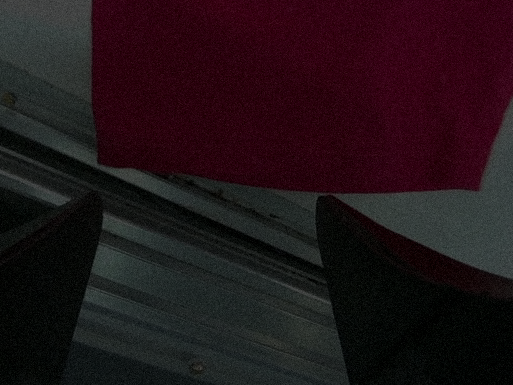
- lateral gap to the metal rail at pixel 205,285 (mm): 5 left
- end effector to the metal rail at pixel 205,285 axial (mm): 7
